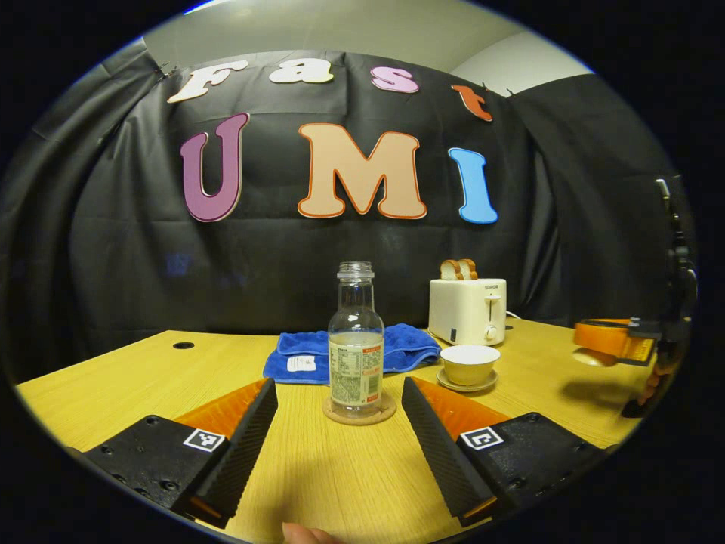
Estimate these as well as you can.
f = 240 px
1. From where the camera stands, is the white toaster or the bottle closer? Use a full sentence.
Depth-wise, of the white toaster and the bottle, the nearer is the bottle.
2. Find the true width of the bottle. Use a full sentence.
The width across the bottle works out to 58 millimeters.
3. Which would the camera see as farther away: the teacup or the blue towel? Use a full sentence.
When the teacup and the blue towel are compared by camera distance, the farther is the blue towel.
